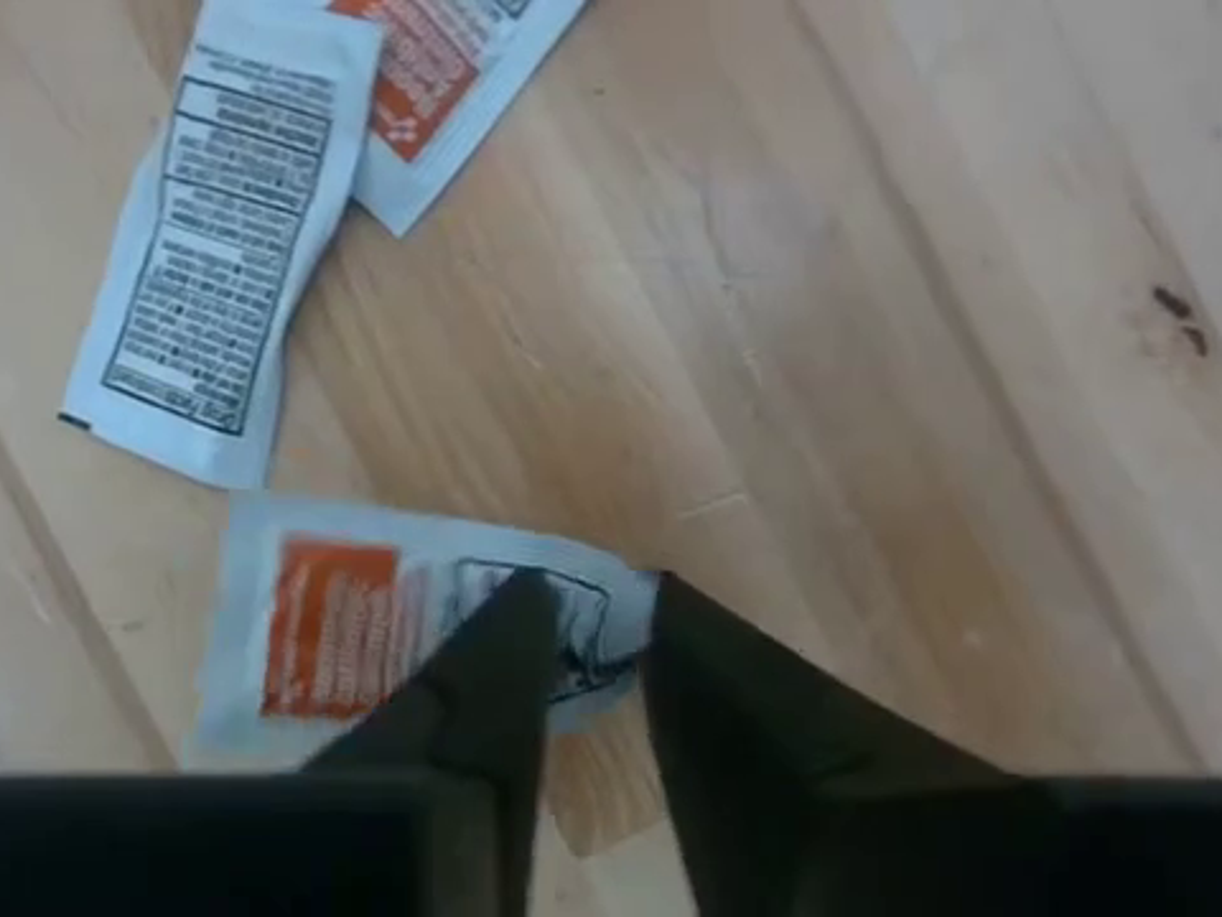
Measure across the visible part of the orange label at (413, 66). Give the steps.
True span ≈ 1.0 cm
Edges: (377, 79), (473, 47)
Span in pixels = √((473 - 377)² + (79 - 47)²) = 101 px
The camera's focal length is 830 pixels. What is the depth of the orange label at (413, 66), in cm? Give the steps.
Distance = focal length · true span / span in pixels = 830 · 1.0 / 101 = 8.2 cm
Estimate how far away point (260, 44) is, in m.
0.081
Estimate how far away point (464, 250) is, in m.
0.083
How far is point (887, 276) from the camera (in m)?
0.082
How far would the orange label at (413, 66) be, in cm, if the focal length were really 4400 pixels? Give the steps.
Distance = focal length · true span / span in pixels = 4400 · 1.0 / 101 = 43.6 cm
